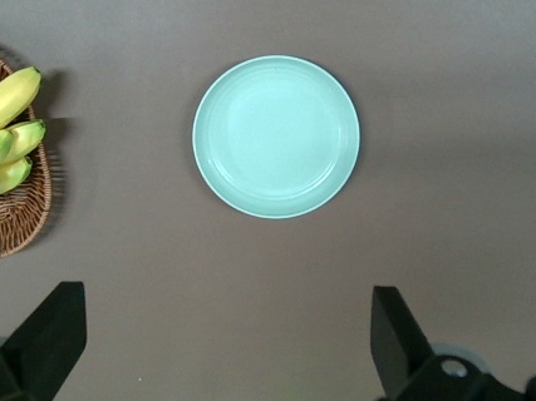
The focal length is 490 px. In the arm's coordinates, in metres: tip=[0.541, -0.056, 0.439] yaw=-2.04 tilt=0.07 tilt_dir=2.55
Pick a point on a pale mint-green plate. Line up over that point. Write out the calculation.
Pale mint-green plate: pixel (276, 124)
Where the gripper would land: (254, 126)
Gap right in the picture ≈ 0.027 m
Gap up in the picture ≈ 0.001 m
Picture right, in the arm's axes = (cos(yaw), sin(yaw)) = (cos(-2.04), sin(-2.04)) = (-0.452, -0.892)
Picture up, in the arm's axes = (-sin(yaw), cos(yaw)) = (0.892, -0.452)
Move = gap right * picture right + gap up * picture up = 0.027 * (-0.452, -0.892) + 0.001 * (0.892, -0.452) = (-0.011, -0.025) m
Goal = tip + move = (0.541, -0.056) + (-0.011, -0.025) = (0.530, -0.081) m
Length of the move = sqrt((-0.011)^2 + (-0.025)^2) = 0.027 m
Already lined up (within 0.02 m)? 0.027 >= 0.02, so no
